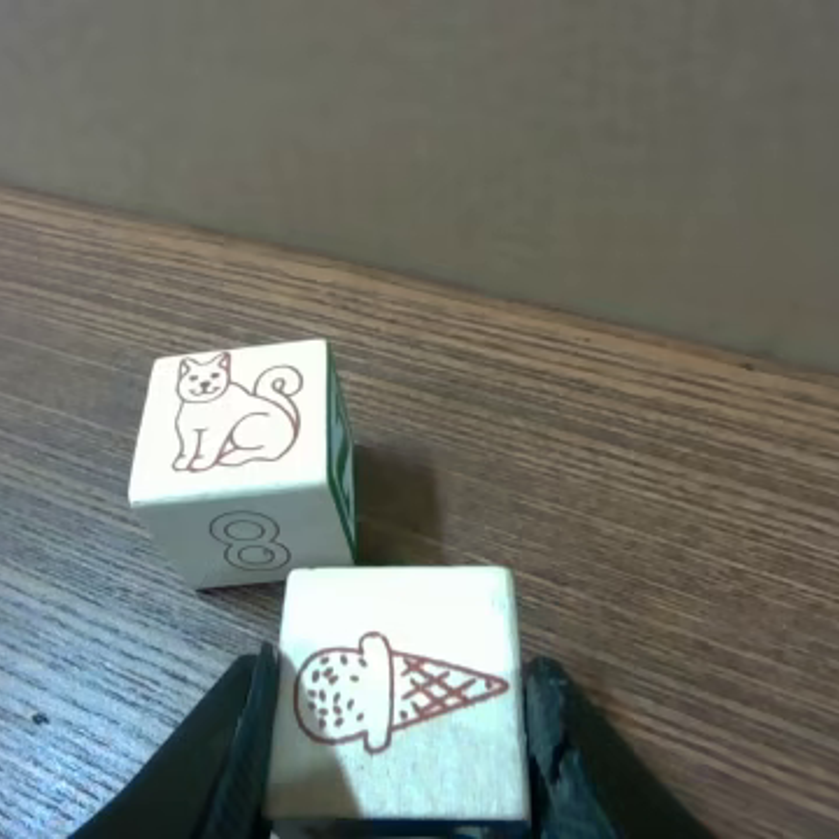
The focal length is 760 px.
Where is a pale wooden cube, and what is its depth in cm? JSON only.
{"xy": [241, 469], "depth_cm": 10.9}
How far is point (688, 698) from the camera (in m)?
0.114
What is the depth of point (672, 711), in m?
0.113
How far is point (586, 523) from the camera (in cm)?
13.4
